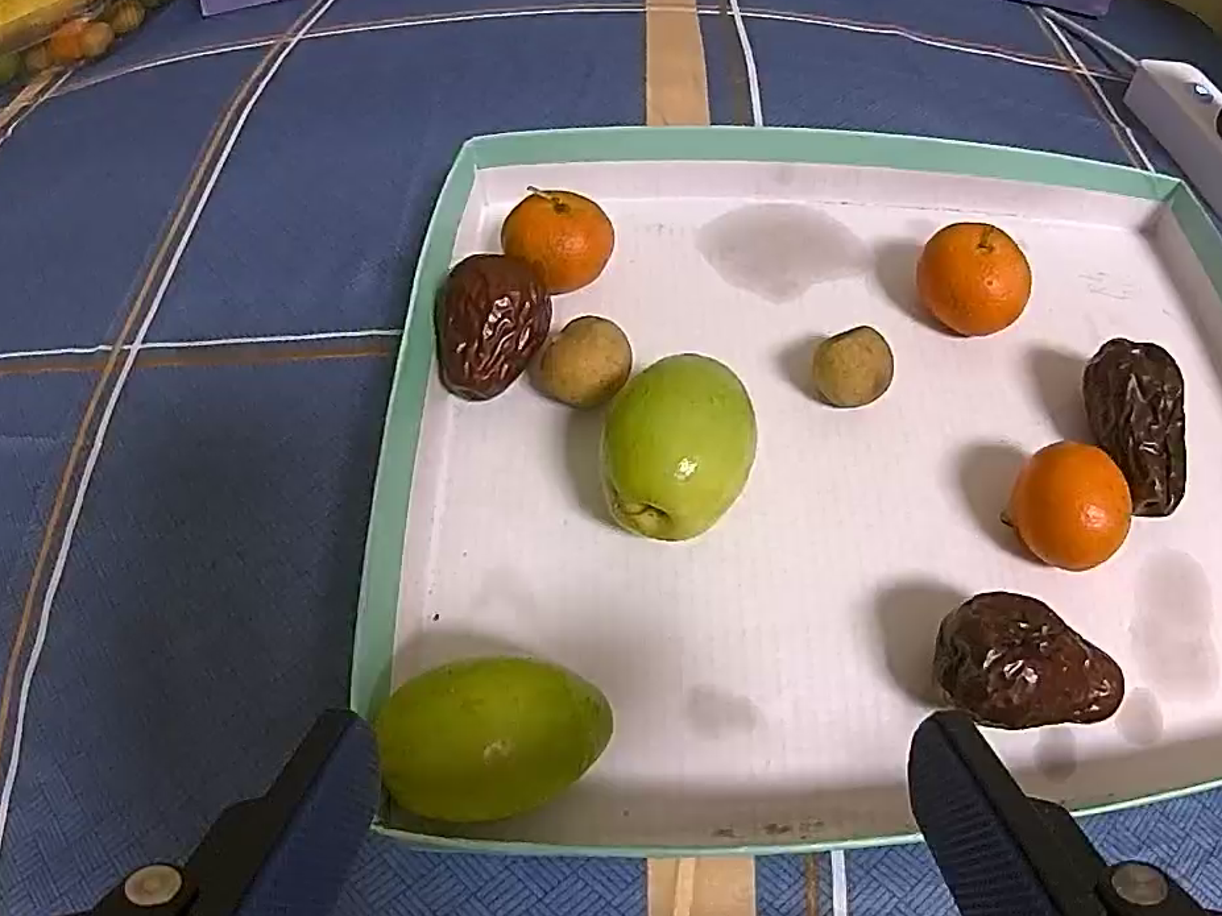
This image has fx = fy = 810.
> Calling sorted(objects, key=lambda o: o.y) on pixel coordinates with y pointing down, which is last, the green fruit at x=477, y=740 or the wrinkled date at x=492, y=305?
the green fruit
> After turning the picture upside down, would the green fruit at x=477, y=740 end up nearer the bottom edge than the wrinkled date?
no
